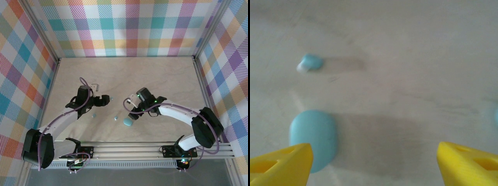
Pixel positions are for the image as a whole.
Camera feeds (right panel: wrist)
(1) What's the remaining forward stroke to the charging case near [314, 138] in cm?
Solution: I'd say 4.5 centimeters.
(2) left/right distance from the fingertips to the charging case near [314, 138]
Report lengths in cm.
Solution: Roughly 5.8 centimeters left.
